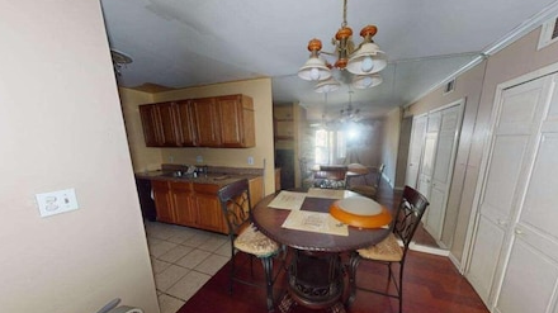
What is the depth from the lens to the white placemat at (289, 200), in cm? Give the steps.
Edges: (269, 201), (302, 205)
Physical size across the view ≈ 32.2 cm
Size in the image = sqrt((302 - 269)^2 + (205 - 201)^2) = 33 px
Focal length ≈ 200 px
Depth = focal length * physical size / size in the image = 200 * 32.2 / 33 = 195.2 cm
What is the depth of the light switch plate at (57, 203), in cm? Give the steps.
Edges: (37, 206), (76, 197)
Physical size across the view ≈ 20.5 cm
Size in the image = sqrt((76 - 37)^2 + (206 - 197)^2) = 40 px
Depth = focal length * physical size / size in the image = 200 * 20.5 / 40 = 102.5 cm
